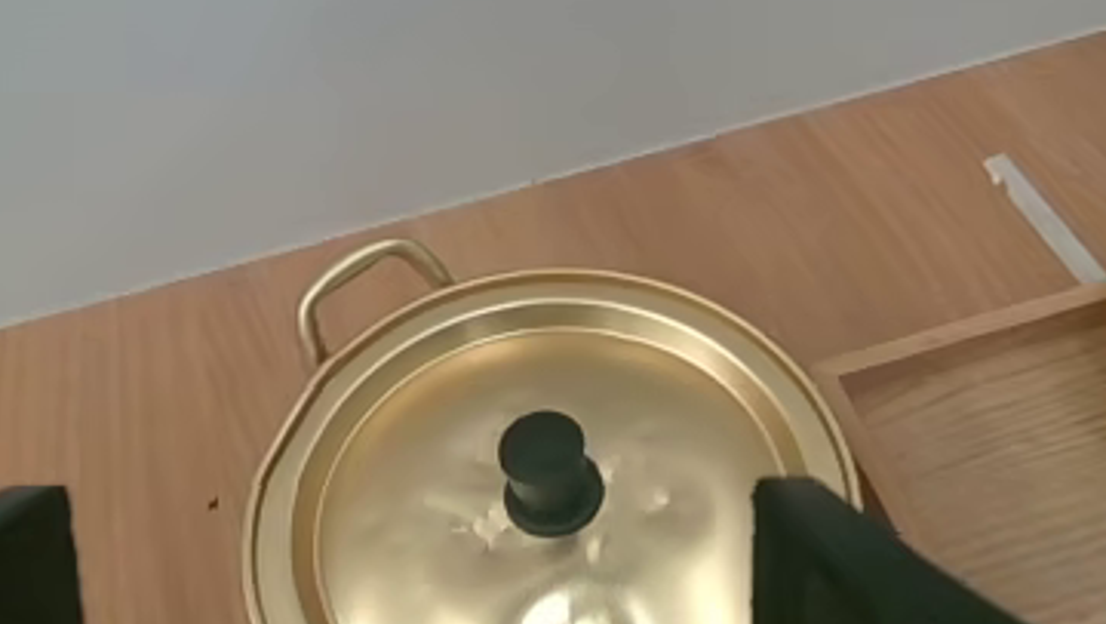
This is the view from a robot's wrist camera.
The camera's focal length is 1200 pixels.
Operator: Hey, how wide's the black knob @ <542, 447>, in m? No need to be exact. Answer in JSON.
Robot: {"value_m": 0.02}
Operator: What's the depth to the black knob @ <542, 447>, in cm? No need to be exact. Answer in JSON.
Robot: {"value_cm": 31}
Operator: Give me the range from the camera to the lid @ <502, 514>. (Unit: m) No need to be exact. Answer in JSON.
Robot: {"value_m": 0.33}
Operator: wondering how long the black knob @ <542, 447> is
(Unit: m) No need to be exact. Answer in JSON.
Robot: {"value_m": 0.03}
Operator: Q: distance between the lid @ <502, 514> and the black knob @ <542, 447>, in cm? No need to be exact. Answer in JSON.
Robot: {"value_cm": 3}
